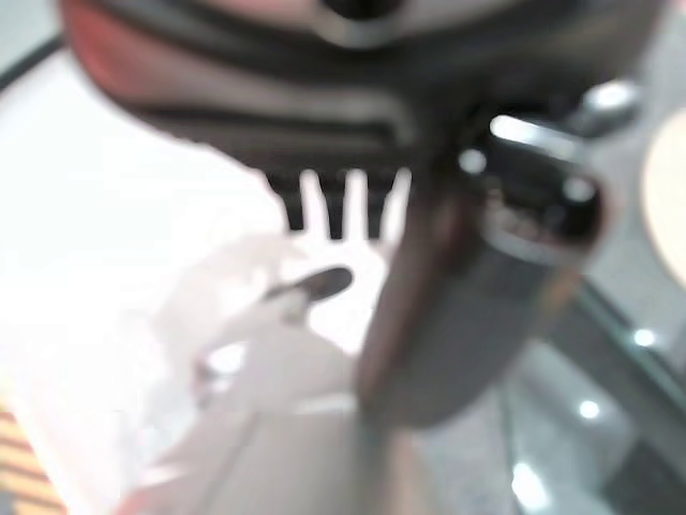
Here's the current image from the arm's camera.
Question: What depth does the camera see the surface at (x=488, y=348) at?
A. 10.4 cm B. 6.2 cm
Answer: B

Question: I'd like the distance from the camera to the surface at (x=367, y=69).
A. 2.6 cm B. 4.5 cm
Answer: B

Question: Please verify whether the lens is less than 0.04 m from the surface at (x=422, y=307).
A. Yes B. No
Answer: B

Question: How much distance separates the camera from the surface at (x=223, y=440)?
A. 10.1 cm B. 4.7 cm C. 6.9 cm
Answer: A

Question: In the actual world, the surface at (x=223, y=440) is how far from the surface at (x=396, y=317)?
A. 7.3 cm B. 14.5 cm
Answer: A

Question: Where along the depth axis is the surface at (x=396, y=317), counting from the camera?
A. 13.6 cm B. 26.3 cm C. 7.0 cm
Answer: C

